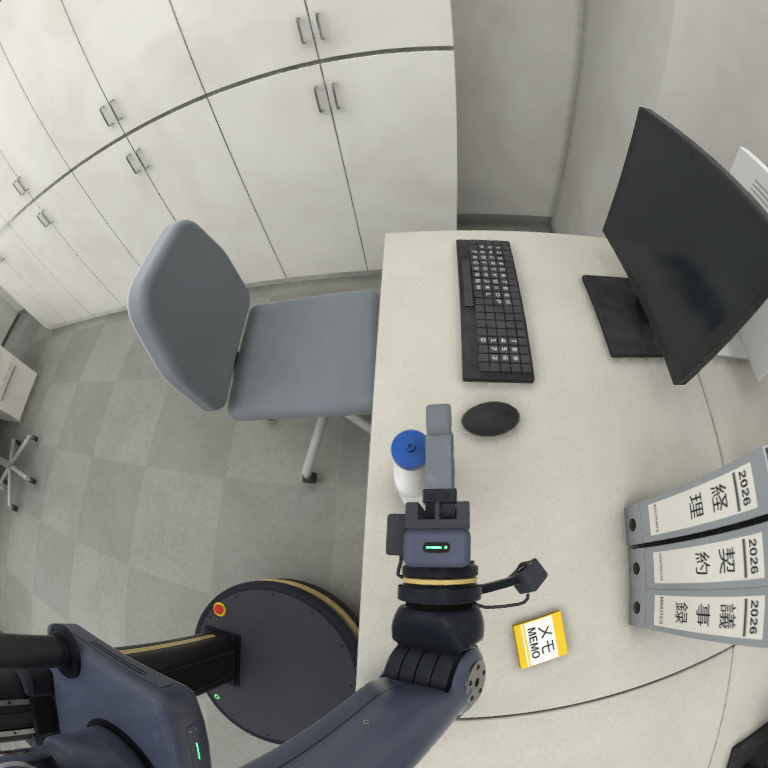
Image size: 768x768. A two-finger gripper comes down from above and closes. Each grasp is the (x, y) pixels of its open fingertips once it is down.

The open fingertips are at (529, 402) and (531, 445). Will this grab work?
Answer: No

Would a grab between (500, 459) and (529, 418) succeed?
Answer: No

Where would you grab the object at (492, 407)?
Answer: [[482, 398], [491, 444]]

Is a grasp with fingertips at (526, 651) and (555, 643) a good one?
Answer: No

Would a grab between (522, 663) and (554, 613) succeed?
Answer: No

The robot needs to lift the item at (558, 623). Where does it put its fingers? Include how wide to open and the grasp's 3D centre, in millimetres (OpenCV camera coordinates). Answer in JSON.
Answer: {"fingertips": [[510, 647], [566, 629]], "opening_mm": 90, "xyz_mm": [227, 373, 374]}

